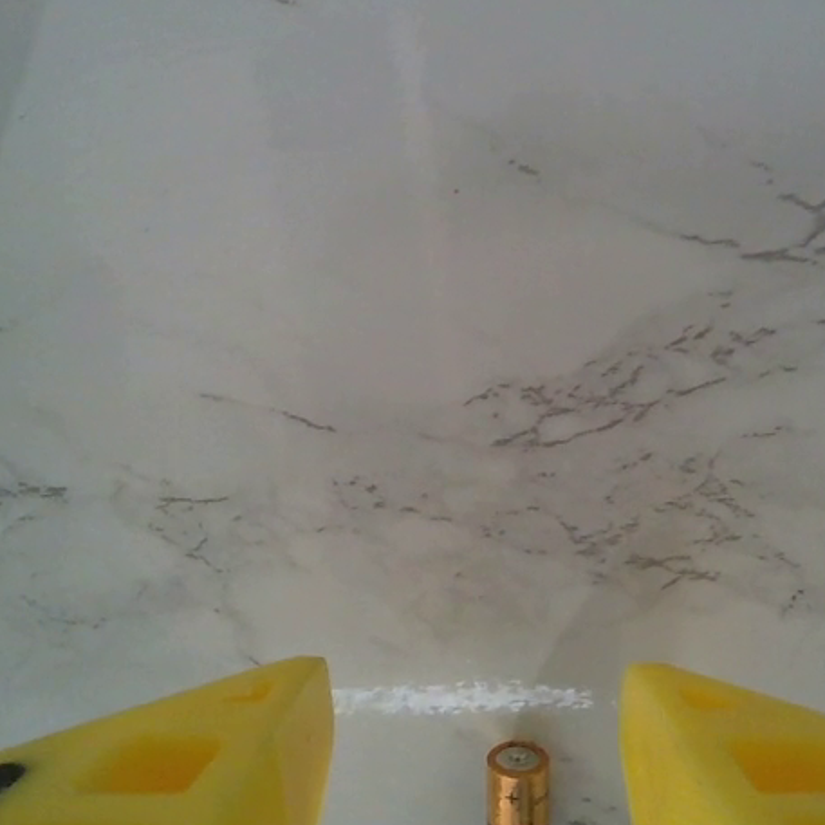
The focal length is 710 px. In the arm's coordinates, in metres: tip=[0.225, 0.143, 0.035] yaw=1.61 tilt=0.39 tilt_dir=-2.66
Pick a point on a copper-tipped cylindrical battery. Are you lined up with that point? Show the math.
Copper-tipped cylindrical battery: pixel (519, 766)
Spot straight below the gripper: (505, 625)
Gap right in the picture ≈ 0.003 m
Gap up in the picture ≈ -0.022 m
Picture right, in the arm's axes = (cos(yaw), sin(yaw)) = (cos(1.61), sin(1.61)) = (-0.039, 0.999)
Picture up, in the arm's axes = (-sin(yaw), cos(yaw)) = (-0.999, -0.039)
Move = gap right × picture right + gap up × picture up = 0.003 × (-0.039, 0.999) + (-0.022) × (-0.999, -0.039) = (0.022, 0.004) m
New position = tip + move = (0.225, 0.143) + (0.022, 0.004) = (0.247, 0.147) m
Length of the move = √(0.022² + 0.004²) = 0.022 m
Lined up (within 0.02 m)? 0.022 ≥ 0.02, so no
